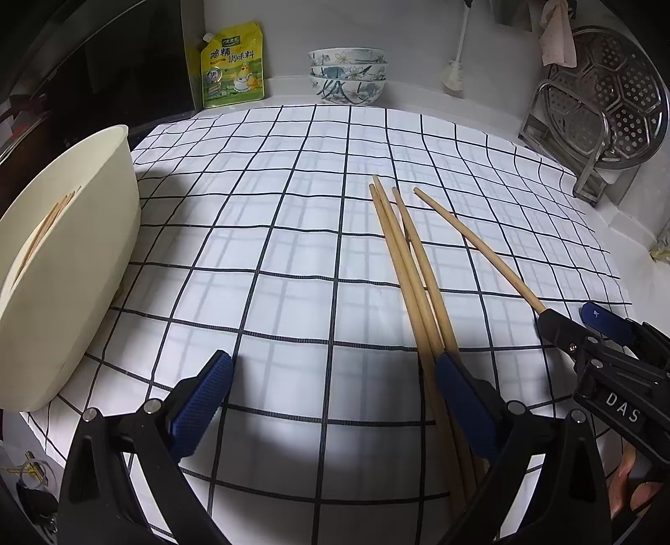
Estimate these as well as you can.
* **depth to the surface at [193, 124]:** 29 cm
* **z offset the surface at [331, 112] from the surface at [330, 464]:** 19 cm
* **the surface at [431, 423] depth from viewpoint:** 10 cm
* **distance from the surface at [331, 112] to the surface at [246, 379]:** 32 cm
* **the surface at [431, 423]–the surface at [299, 363] distance:** 7 cm
* **larger camera distance the surface at [350, 491] or the surface at [299, 363]:** The surface at [299, 363]
* **Distance (the surface at [193, 124], the surface at [350, 491]):** 44 cm
